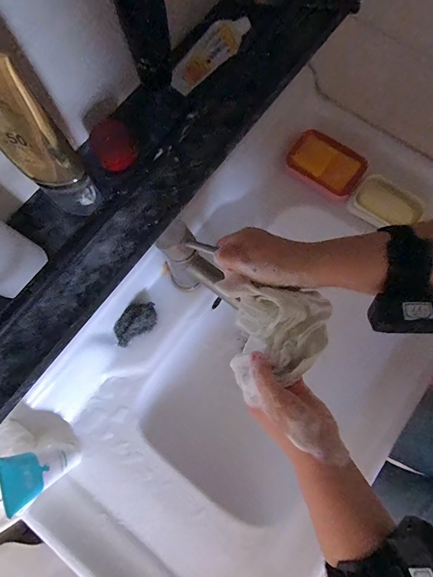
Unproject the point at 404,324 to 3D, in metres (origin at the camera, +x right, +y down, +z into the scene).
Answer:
(0.175, 0.034, 0.313)

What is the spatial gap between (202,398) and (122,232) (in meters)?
0.438

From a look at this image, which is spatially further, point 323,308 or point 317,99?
point 317,99

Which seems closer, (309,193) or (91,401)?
(91,401)

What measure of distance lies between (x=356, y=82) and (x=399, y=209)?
222mm

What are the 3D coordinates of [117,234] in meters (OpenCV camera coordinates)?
(-0.076, -0.042, 0.260)

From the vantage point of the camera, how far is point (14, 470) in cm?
37.6

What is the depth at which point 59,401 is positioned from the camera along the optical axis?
50.5cm

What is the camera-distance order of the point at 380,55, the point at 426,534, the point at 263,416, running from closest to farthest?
1. the point at 426,534
2. the point at 263,416
3. the point at 380,55

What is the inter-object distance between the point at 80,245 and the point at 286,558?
1.726 feet

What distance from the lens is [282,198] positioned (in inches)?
24.35

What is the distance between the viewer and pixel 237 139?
0.967 ft

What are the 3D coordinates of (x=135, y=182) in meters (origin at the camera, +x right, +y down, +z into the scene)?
(-0.065, -0.085, 0.270)

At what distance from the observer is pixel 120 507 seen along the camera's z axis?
0.498 m

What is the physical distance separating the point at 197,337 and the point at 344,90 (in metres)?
0.515

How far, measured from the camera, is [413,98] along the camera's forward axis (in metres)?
0.526

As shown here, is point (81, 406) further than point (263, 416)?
Yes

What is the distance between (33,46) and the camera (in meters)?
0.205

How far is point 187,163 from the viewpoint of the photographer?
27.9cm

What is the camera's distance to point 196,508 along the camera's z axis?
0.498 m

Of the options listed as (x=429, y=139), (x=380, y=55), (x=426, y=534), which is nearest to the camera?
(x=426, y=534)

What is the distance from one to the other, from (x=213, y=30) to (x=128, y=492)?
586 mm

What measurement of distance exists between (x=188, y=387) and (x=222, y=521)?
0.696 ft
